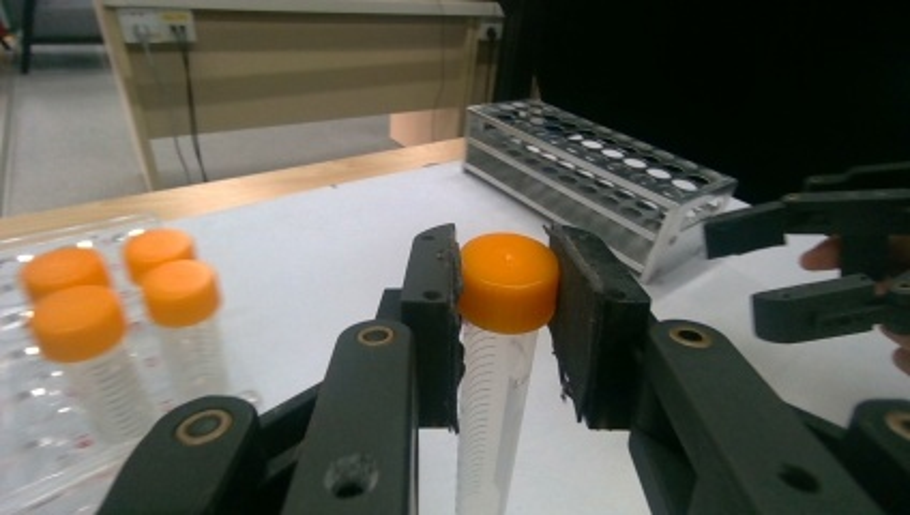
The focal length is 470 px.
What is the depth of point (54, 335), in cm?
12.1
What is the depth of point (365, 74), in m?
1.61
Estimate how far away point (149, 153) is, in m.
1.40
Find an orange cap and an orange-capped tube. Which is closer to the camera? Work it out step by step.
Orange cap: pixel (509, 267), depth ≈ 9.4 cm
Orange-capped tube: pixel (162, 245), depth ≈ 15.3 cm
Depths: 9.4 < 15.3
Closer: orange cap
